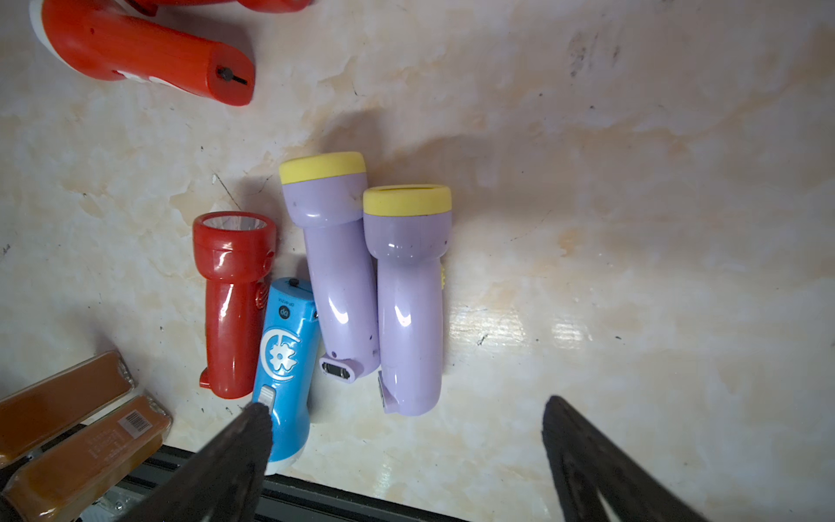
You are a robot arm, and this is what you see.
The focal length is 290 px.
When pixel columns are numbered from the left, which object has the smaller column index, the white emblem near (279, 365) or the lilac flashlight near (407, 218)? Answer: The white emblem
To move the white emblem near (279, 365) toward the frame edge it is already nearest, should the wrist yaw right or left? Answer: Right
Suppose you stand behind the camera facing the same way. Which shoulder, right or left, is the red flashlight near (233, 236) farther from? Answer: Right
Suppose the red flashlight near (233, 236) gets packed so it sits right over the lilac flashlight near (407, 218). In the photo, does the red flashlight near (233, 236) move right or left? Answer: Right
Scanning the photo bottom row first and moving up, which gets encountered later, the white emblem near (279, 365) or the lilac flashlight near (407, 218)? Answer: The lilac flashlight
